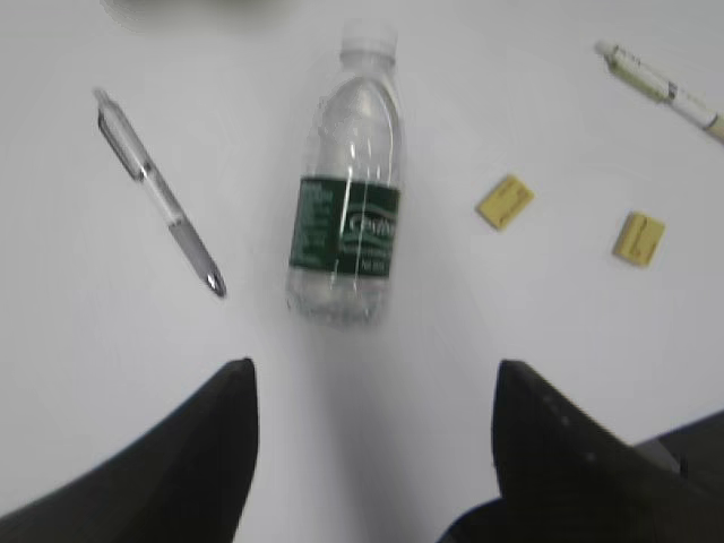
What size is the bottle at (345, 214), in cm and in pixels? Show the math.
True size ~ 17.0 cm
Edge pixels: (332, 324), (370, 23)
Size in pixels = sqrt((370 - 332)**2 + (324 - 23)**2) = 303 px
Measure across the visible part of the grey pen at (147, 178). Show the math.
True size ~ 14.1 cm
Edge pixels: (94, 92), (221, 297)
Size in pixels = sqrt((221 - 94)**2 + (297 - 92)**2) = 241 px
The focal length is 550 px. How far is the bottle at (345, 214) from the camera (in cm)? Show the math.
Depth = focal length * true size / size in pixels = 550 * 17.0 / 303 = 30.9 cm
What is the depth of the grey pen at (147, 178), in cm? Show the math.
Depth = focal length * true size / size in pixels = 550 * 14.1 / 241 = 32.2 cm
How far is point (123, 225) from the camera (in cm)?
33.3
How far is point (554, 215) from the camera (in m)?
0.363
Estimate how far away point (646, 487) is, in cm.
7.3
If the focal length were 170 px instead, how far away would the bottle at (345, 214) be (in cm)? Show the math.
Depth = focal length * true size / size in pixels = 170 * 17.0 / 303 = 9.5 cm
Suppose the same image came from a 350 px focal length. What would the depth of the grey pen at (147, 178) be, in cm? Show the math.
Depth = focal length * true size / size in pixels = 350 * 14.1 / 241 = 20.5 cm
